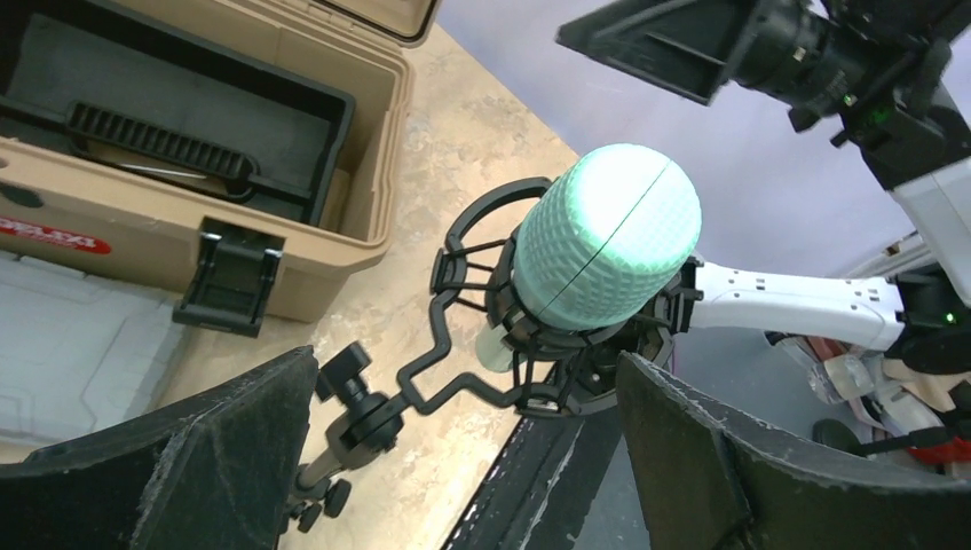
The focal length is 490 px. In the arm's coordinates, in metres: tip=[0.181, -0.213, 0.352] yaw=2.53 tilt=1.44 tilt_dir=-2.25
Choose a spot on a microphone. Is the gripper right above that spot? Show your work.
Microphone: pixel (605, 237)
Going straight down, the gripper lands at: (428, 395)
Error right in the picture ≈ 0.012 m
Error up in the picture ≈ 0.012 m
Picture right, in the arm's axes = (cos(yaw), sin(yaw)) = (cos(2.53), sin(2.53)) = (-0.819, 0.574)
Picture up, in the arm's axes = (-sin(yaw), cos(yaw)) = (-0.574, -0.819)
Move = error right × picture right + error up × picture up = 0.012 × (-0.819, 0.574) + 0.012 × (-0.574, -0.819) = (-0.017, -0.003) m
Target = tip + move = (0.181, -0.213) + (-0.017, -0.003) = (0.164, -0.216) m
Length of the move = √((-0.017)² + (-0.003)²) = 0.017 m
Lined up (within 0.02 m)? 0.017 < 0.02, so yes
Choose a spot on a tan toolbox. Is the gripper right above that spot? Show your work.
Tan toolbox: pixel (140, 217)
Going straight down, the gripper lands at: (428, 395)
Error right in the picture ≈ -0.143 m
Error up in the picture ≈ 0.129 m
Picture right, in the arm's axes = (cos(yaw), sin(yaw)) = (cos(2.53), sin(2.53)) = (-0.819, 0.574)
Picture up, in the arm's axes = (-sin(yaw), cos(yaw)) = (-0.574, -0.819)
Move = error right × picture right + error up × picture up = -0.143 × (-0.819, 0.574) + 0.129 × (-0.574, -0.819) = (0.043, -0.188) m
Target = tip + move = (0.181, -0.213) + (0.043, -0.188) = (0.224, -0.401) m
Length of the move = √(0.043² + (-0.188)²) = 0.193 m
Lined up (within 0.02 m)? 0.193 ≥ 0.02, so no
